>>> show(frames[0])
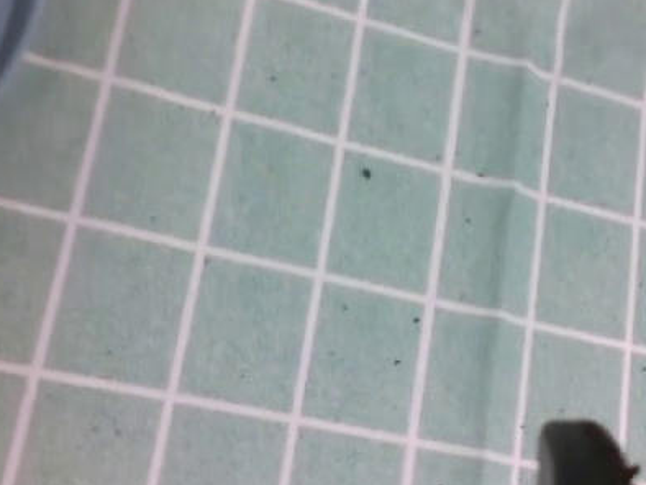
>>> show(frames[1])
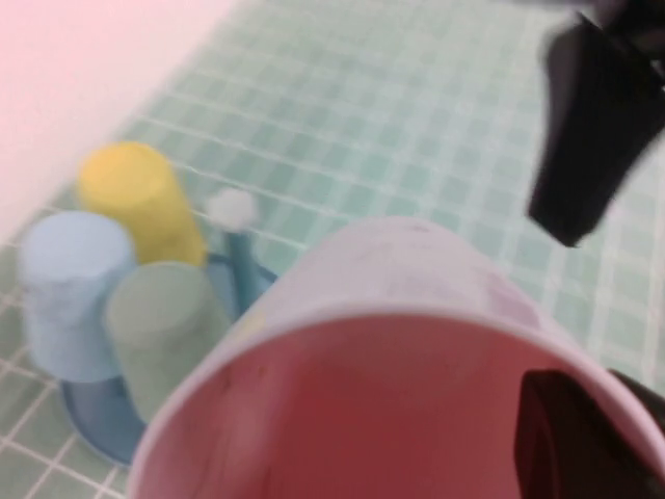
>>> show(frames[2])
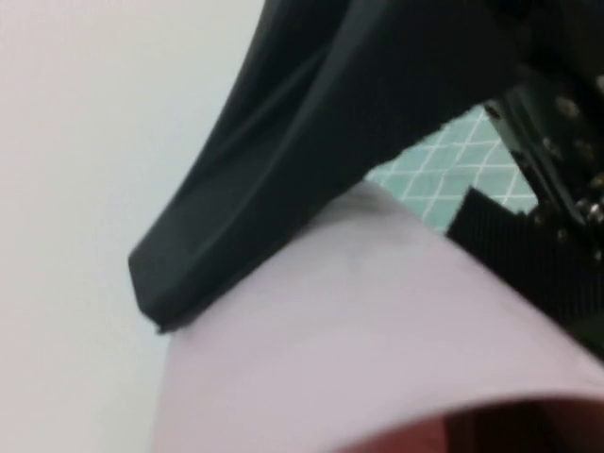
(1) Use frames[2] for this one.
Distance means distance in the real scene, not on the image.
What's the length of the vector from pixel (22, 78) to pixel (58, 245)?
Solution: approx. 4.8 inches
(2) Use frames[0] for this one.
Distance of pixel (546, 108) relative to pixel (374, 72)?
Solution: approx. 2.7 inches
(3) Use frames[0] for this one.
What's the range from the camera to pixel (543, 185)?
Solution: approx. 14.0 inches
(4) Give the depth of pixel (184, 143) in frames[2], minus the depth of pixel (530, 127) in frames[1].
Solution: -4.9 inches
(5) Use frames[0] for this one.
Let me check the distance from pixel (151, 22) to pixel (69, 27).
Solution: approx. 1.0 inches
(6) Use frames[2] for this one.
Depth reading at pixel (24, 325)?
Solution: approx. 16.5 inches
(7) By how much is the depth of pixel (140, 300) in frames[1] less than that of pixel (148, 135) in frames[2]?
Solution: 6.0 inches
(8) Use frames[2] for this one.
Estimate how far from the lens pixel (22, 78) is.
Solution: approx. 15.8 inches
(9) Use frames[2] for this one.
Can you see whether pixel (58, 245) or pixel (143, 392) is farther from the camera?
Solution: pixel (143, 392)
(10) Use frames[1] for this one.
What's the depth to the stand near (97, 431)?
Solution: approx. 16.1 inches
